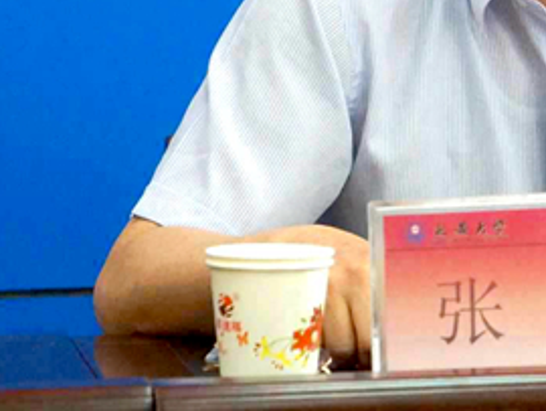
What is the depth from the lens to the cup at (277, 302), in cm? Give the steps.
Opposite edges: (269, 242), (269, 377)
Physical size across the line of sight ≈ 7.8 cm
Size in pixels = 377 − 242 = 135 px
Focal length ≈ 3100 px
Depth = focal length × physical size ÷ size in pixels = 3100 × 7.8 ÷ 135 = 179.1 cm
